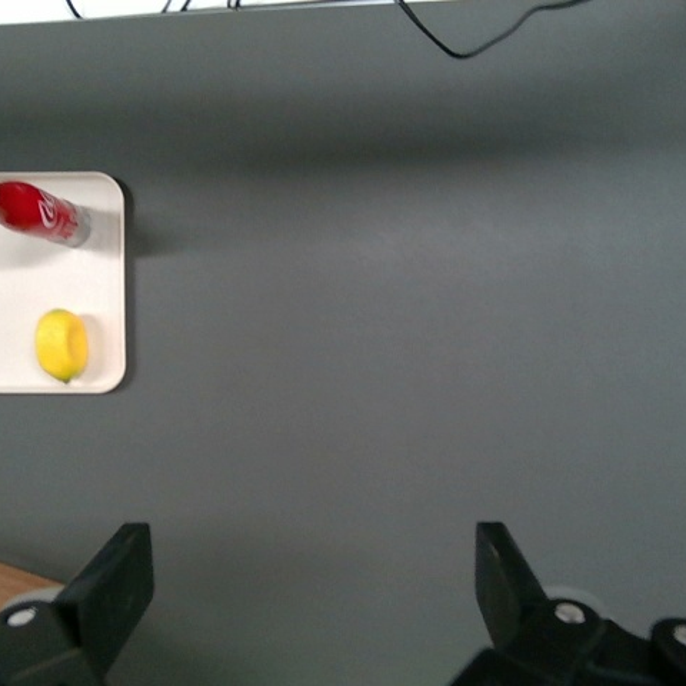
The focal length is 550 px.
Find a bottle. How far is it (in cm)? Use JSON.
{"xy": [19, 206], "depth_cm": 53.0}
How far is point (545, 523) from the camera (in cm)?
68.6
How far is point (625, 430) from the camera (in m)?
0.686
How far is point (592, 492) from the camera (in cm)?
68.7
